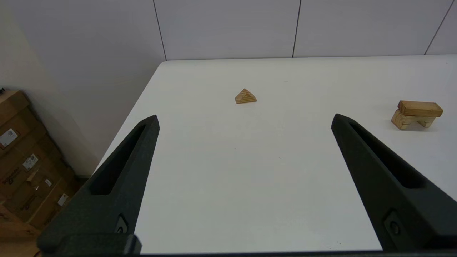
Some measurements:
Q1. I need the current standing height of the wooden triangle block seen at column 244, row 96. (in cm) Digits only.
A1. 1.6

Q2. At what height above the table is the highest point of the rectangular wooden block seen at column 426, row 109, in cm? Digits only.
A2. 4.8

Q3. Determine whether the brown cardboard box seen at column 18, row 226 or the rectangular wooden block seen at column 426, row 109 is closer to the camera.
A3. rectangular wooden block

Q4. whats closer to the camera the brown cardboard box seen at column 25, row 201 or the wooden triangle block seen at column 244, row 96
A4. wooden triangle block

